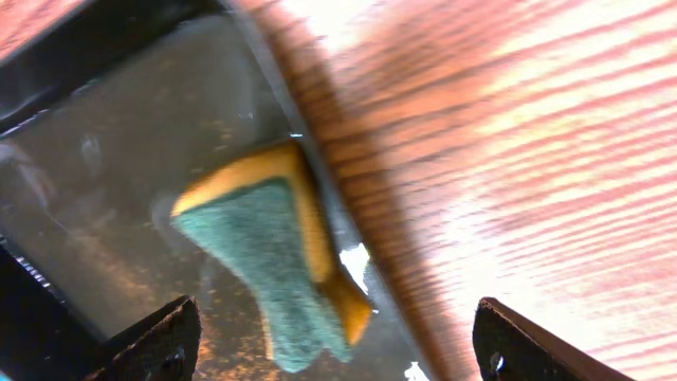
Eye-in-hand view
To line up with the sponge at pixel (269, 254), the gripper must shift left.
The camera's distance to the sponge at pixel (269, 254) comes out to 130 mm.
